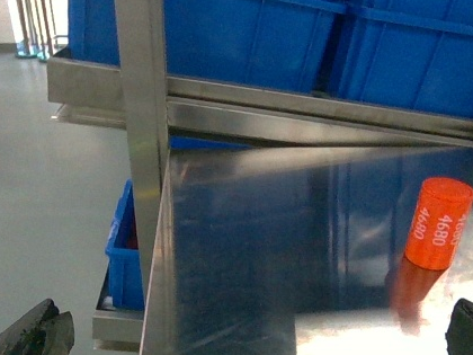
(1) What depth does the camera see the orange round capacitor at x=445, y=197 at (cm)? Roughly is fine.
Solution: About 42 cm
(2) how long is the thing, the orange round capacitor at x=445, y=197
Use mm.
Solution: About 92 mm
